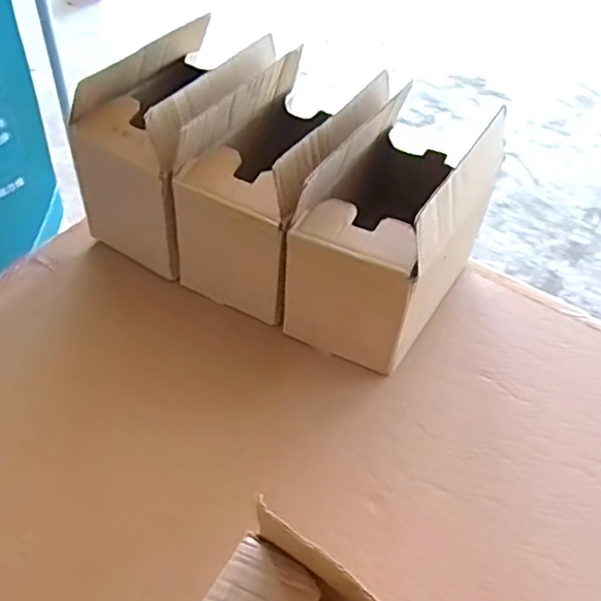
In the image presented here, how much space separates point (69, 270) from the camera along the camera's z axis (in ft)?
2.440

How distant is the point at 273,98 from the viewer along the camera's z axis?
2.373 feet

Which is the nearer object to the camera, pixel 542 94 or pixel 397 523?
pixel 397 523

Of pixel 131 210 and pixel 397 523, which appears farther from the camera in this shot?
pixel 131 210

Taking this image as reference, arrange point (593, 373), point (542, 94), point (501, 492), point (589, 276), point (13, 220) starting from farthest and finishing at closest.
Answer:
point (542, 94) → point (589, 276) → point (13, 220) → point (593, 373) → point (501, 492)

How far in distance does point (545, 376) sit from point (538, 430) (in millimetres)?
70

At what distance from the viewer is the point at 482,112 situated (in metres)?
2.575

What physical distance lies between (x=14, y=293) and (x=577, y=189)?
7.380 ft

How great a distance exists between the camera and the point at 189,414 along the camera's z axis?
667 mm

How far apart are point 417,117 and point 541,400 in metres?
2.115

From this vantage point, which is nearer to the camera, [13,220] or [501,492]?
[501,492]

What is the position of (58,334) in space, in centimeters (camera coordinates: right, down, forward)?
(-26.7, 3.7, 69.2)

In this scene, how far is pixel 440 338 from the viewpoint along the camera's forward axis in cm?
71.5

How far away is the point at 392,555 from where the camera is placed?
0.565 metres

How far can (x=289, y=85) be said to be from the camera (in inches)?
28.80

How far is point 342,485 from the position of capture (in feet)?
1.995

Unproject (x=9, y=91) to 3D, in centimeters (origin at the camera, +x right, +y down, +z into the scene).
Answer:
(-42.0, -30.2, 90.9)

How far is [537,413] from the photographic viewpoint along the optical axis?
658 millimetres

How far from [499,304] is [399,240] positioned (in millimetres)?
219

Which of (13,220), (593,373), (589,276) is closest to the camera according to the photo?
(593,373)

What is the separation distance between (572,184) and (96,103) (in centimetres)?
219.3

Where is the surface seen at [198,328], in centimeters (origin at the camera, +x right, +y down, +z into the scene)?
(-11.6, 3.2, 71.8)

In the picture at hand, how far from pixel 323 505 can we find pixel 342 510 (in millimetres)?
18
